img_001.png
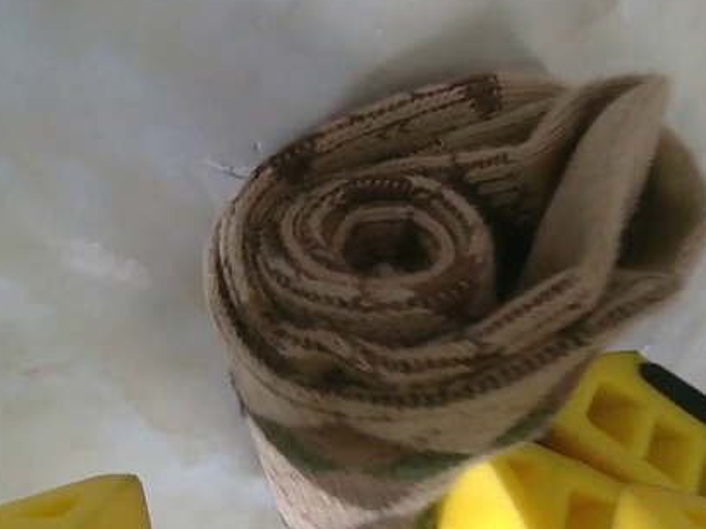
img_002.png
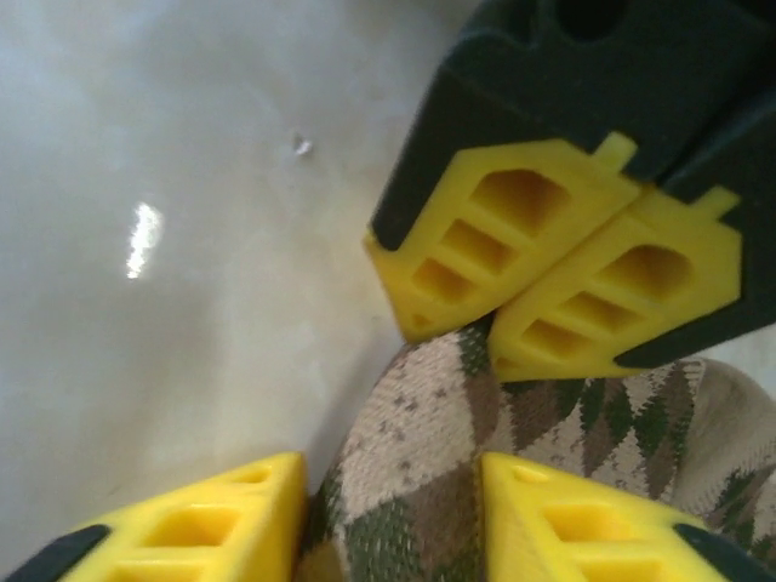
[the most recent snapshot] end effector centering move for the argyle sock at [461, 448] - Right 1.3 centimeters, up 0.7 centimeters
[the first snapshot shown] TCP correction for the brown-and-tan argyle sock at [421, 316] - Right 0.5 centimeters, up 3.1 centimeters
